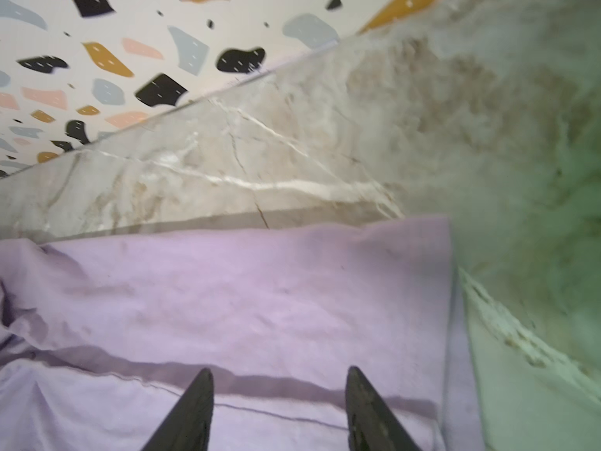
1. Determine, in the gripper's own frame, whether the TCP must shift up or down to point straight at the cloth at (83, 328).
down
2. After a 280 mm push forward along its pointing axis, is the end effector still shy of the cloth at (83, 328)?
No.
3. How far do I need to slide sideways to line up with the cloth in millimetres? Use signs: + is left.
196
